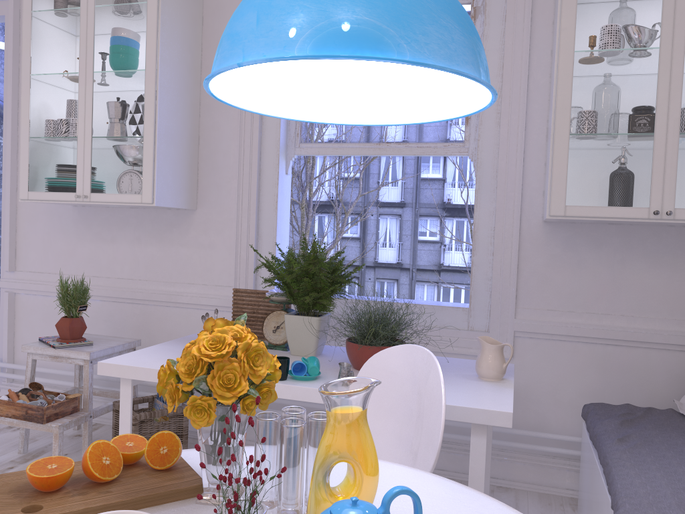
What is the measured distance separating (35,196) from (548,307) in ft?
8.59

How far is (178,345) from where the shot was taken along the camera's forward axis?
103 inches

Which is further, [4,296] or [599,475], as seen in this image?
[4,296]

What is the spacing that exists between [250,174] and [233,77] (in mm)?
1907

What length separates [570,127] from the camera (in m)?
2.32

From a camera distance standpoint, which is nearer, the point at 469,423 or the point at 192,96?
the point at 469,423

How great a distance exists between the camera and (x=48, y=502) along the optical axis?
3.41ft

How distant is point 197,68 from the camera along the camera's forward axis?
3.17 metres

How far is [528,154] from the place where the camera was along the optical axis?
2.75 meters

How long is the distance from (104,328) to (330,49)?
2.97 meters

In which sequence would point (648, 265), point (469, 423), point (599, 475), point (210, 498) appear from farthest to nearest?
point (469, 423)
point (648, 265)
point (599, 475)
point (210, 498)

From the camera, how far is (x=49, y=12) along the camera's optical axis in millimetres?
3007

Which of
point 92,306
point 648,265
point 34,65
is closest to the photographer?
point 648,265

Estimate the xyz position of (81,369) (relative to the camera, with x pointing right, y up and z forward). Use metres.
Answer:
(-1.42, -0.62, 3.24)

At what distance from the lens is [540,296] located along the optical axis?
108 inches

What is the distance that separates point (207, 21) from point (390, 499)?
295cm

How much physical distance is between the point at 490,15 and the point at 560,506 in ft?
7.39

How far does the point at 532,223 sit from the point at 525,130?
43 centimetres

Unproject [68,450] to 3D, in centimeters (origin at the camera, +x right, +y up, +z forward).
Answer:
(-137, -97, 296)

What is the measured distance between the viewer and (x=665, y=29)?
7.27 feet

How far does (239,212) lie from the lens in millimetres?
3161

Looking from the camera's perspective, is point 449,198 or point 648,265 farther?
point 449,198

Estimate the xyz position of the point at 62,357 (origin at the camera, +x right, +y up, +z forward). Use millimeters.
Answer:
(-1341, -482, 2841)
